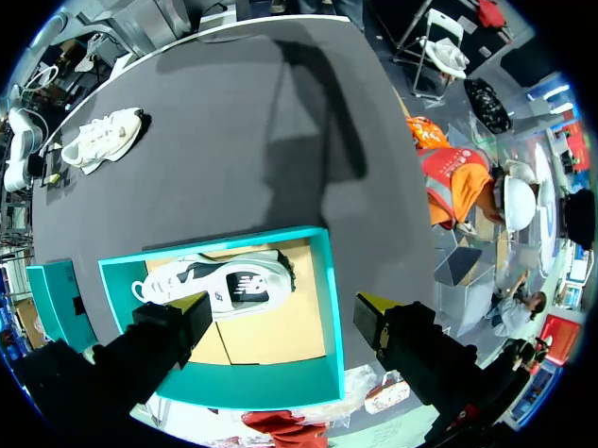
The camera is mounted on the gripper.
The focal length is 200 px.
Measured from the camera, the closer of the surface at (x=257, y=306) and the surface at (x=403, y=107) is the surface at (x=257, y=306).
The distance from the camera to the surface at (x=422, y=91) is 122.8 cm.
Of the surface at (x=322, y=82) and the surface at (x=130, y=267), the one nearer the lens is the surface at (x=130, y=267).
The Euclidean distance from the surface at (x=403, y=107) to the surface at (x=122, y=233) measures 176.0 cm.
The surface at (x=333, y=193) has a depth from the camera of 36.9 cm.
